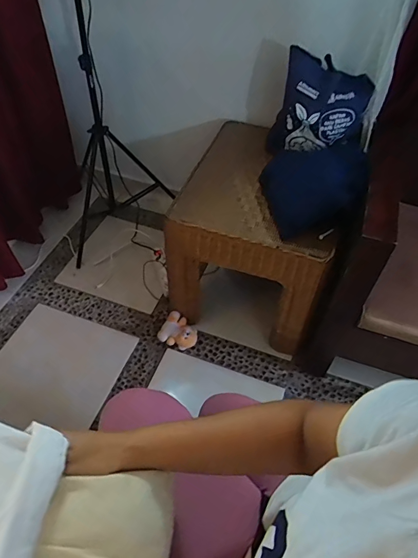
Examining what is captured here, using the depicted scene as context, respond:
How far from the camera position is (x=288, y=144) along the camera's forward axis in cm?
114.5

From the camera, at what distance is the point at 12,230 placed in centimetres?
143.3

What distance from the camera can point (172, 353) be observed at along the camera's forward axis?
1.296m

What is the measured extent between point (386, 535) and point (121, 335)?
3.847 feet

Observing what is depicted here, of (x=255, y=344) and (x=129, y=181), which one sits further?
(x=129, y=181)

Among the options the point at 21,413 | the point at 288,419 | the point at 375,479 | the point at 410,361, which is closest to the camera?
the point at 375,479

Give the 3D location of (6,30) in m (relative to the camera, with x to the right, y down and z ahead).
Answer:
(-0.614, -0.754, 1.235)

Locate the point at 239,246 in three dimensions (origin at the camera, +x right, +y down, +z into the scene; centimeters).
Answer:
(7.5, -8.0, 102.1)

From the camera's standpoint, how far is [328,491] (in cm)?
31.8

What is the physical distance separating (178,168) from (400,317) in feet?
3.066

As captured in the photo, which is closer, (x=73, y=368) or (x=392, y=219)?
(x=392, y=219)

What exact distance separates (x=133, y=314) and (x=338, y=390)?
0.712 metres

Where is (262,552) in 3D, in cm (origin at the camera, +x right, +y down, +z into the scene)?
(4.3, 21.7, 32.5)

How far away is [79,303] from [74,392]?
1.117 feet

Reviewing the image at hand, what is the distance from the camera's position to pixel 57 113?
1509 millimetres

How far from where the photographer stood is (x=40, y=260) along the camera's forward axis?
1548 millimetres

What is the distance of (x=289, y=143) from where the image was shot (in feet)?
3.746

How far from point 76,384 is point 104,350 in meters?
0.136

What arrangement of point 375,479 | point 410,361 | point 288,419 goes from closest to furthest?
1. point 375,479
2. point 288,419
3. point 410,361

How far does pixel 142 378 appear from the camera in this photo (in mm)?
1272

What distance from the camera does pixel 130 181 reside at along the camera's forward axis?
1.652 m

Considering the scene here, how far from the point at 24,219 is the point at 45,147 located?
27.7 cm

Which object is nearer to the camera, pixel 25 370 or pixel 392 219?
pixel 392 219
